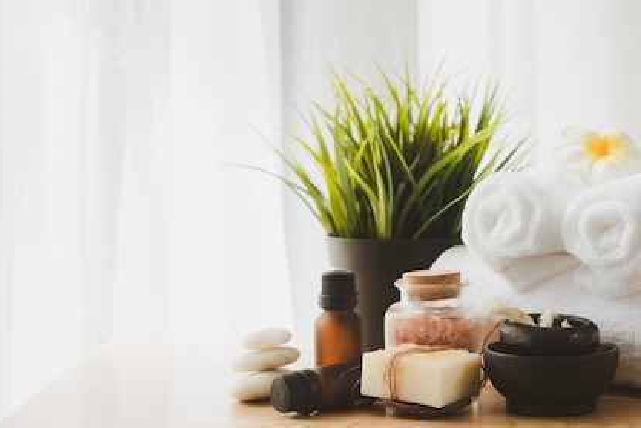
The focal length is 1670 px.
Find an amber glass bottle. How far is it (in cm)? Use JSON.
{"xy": [338, 319], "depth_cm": 149.4}
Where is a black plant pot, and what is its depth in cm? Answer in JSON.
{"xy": [382, 273], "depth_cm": 156.9}
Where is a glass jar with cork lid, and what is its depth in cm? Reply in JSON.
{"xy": [431, 312], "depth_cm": 144.6}
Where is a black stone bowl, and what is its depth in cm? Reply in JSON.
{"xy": [551, 379], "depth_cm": 134.9}
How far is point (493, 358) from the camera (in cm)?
136.7
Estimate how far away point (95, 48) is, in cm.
198.2
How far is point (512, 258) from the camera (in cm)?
147.0
